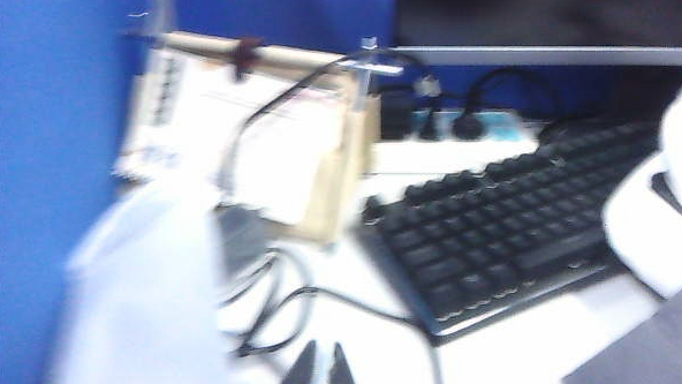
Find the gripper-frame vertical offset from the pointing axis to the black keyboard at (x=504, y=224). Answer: Down 18.7 centimeters
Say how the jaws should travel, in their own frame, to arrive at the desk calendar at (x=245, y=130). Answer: Left 10.3 centimeters, down 12.9 centimeters and forward 32.3 centimeters
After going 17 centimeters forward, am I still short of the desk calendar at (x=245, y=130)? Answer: Yes
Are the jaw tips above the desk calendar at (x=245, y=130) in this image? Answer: No
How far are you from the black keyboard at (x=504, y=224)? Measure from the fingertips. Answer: 34.9 centimeters
